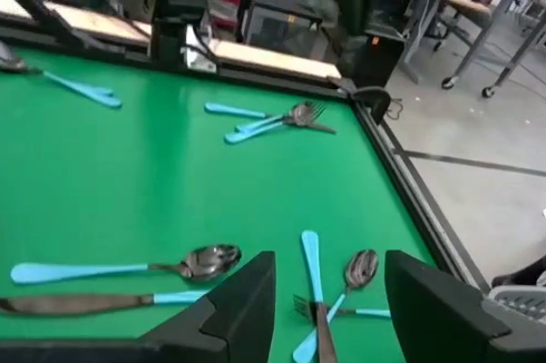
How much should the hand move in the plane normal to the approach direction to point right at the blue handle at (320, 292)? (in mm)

17 mm right and 177 mm down.

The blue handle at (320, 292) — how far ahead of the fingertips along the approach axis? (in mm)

Around 240 mm.

